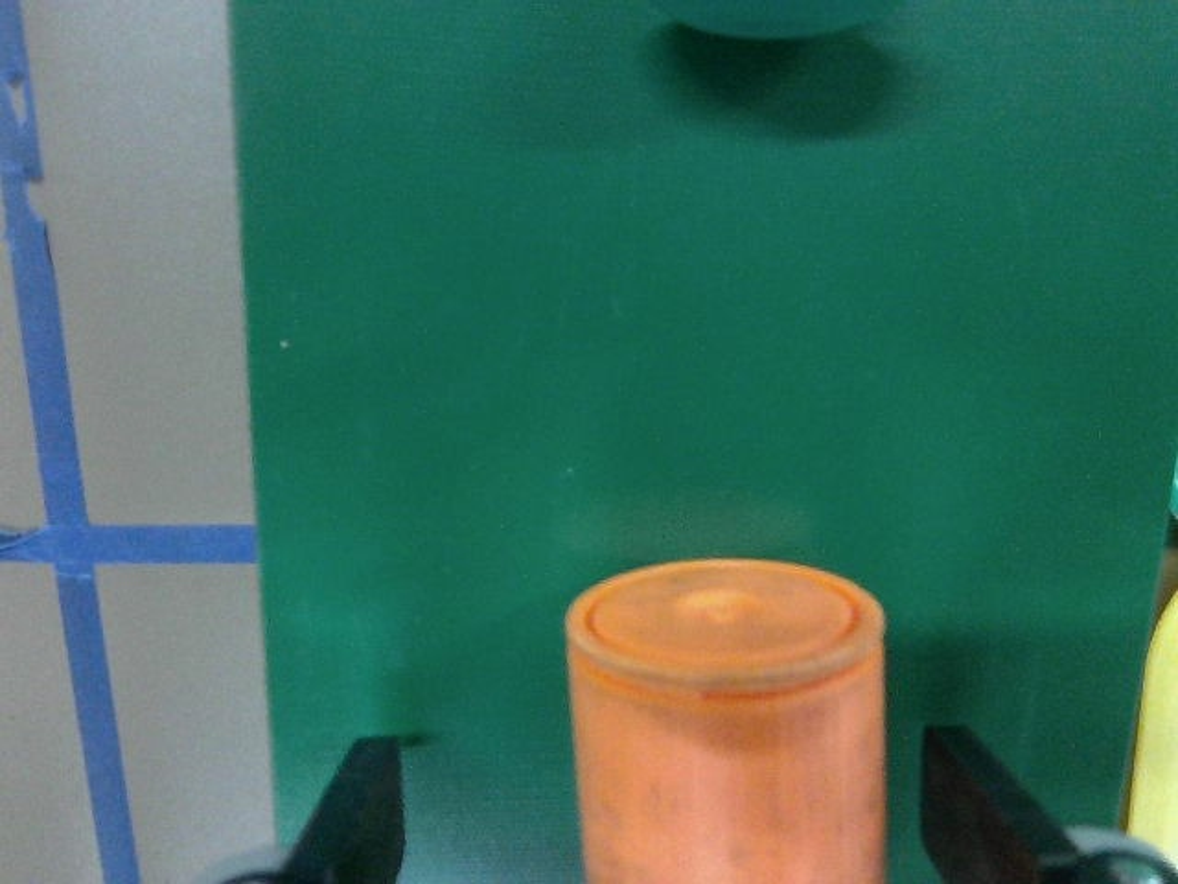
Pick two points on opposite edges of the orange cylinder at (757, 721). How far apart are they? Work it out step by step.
True span ≈ 4.8 cm
Opposite edges: (573, 721), (884, 721)
Span in pixels = 884 - 573 = 311 px
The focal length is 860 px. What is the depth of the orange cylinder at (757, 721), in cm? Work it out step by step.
Depth = focal length × true span / span in pixels = 860 × 4.8 / 311 = 13.3 cm
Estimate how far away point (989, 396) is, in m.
0.14
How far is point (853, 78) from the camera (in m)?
0.13
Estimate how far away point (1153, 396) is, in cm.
13.4
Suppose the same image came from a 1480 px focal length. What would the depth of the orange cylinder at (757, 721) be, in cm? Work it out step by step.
Depth = focal length × true span / span in pixels = 1480 × 4.8 / 311 = 22.8 cm
